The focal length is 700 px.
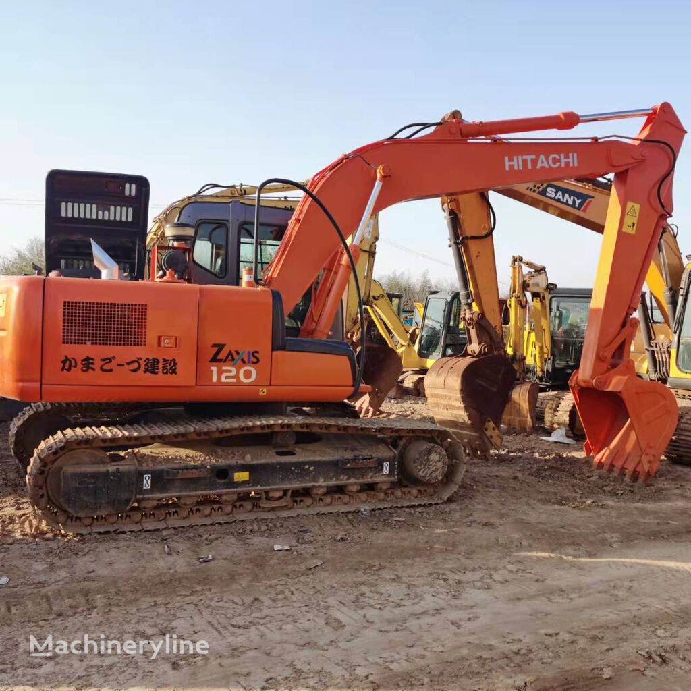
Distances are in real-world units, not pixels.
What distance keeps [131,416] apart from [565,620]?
4.04 meters

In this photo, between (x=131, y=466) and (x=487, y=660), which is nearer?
(x=487, y=660)

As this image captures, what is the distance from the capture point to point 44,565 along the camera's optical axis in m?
4.41

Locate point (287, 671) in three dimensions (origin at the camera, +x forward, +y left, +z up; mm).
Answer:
(3223, 264, -1494)

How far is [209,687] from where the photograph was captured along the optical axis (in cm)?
306

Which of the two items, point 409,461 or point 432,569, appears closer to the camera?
point 432,569

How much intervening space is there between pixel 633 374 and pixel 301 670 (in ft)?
17.3

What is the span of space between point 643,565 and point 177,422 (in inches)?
143

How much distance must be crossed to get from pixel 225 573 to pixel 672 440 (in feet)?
19.9

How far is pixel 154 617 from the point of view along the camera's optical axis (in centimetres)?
374

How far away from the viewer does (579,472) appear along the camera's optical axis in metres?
7.50

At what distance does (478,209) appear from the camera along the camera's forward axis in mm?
8391

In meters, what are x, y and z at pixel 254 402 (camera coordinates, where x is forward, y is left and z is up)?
(5.82, 0.76, -0.47)

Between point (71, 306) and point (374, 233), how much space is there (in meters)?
6.66

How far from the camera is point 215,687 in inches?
121

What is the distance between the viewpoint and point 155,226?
1104 centimetres

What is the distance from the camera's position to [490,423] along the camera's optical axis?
7953mm

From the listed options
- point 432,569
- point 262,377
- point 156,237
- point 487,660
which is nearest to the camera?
point 487,660

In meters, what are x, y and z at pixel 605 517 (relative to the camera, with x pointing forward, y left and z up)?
(6.03, -2.23, -1.48)

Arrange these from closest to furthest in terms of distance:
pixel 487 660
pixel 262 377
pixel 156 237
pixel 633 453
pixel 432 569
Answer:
pixel 487 660
pixel 432 569
pixel 262 377
pixel 633 453
pixel 156 237

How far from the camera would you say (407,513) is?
5.80m

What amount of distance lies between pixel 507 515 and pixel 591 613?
74.3 inches

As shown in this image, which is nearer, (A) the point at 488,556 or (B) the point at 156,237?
(A) the point at 488,556
